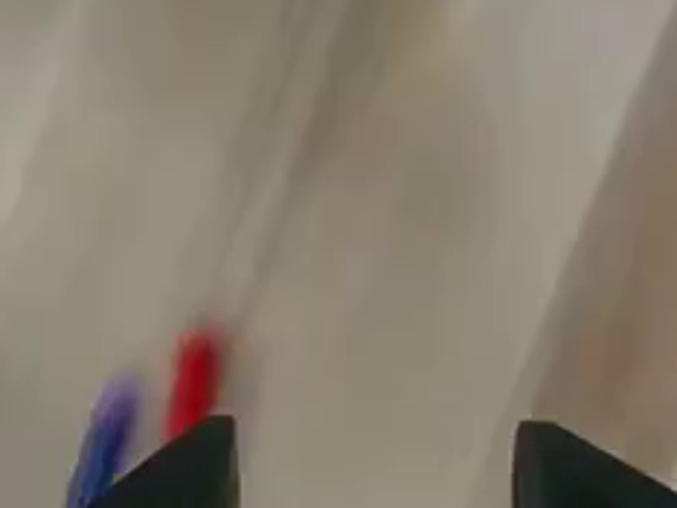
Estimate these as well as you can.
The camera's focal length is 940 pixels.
Relative to the camera, the purple marker seen at (x=100, y=442) sits at a depth of 23.4 cm.
From where the picture was taken, the red marker seen at (x=190, y=375) is about 22.9 cm away.
Relative to the camera, pixel (x=460, y=312) sits at a depth of 22.9 cm.
Pixel (x=289, y=126) appears at a camera distance of 23.5 cm.
The distance from the red marker seen at (x=190, y=375) to pixel (x=533, y=219) is 9.1 cm.
